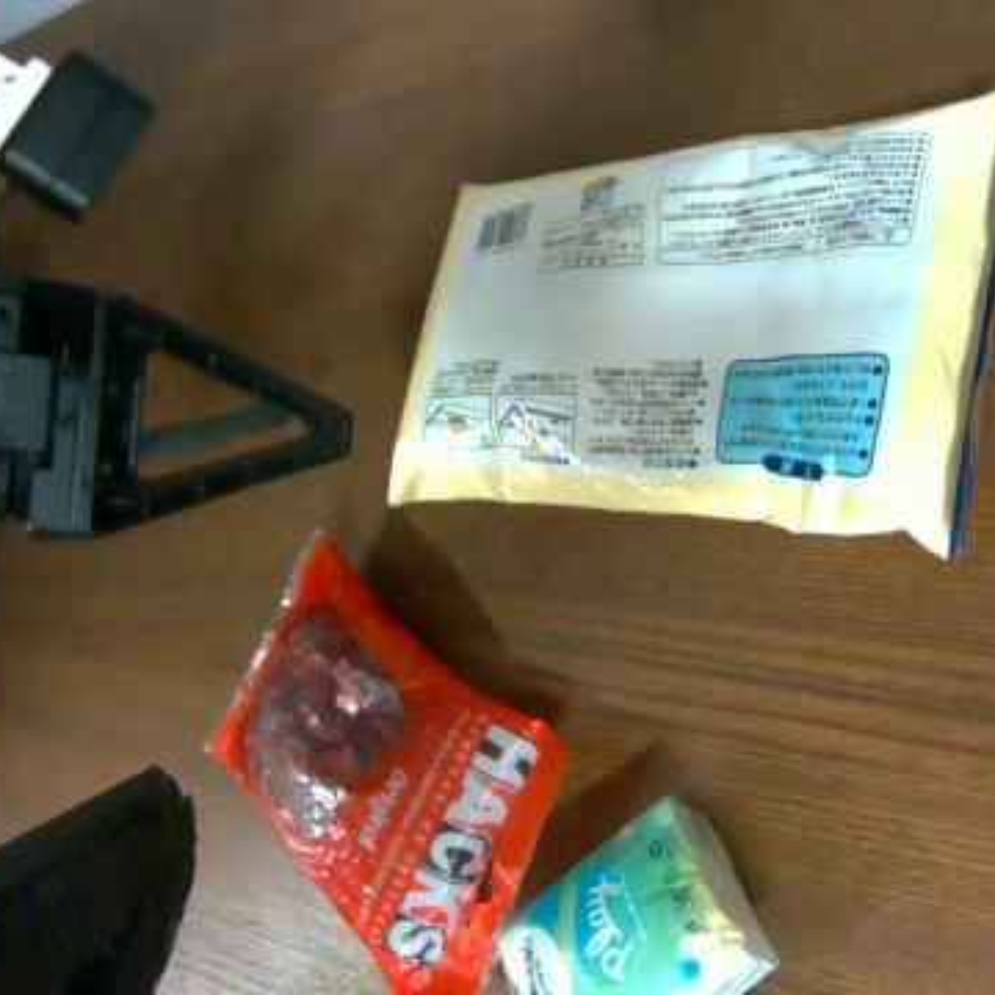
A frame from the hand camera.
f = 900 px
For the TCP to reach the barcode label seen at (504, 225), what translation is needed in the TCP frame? 1.7 in left; 0.9 in up; 10.7 in forward.
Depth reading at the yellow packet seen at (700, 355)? 10.9 in.
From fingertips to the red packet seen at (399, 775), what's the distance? 9.2 in.
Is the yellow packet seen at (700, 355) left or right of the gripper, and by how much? 1.0 in right.
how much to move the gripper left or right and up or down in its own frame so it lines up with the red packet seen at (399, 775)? 3.0 in left; 5.7 in down.
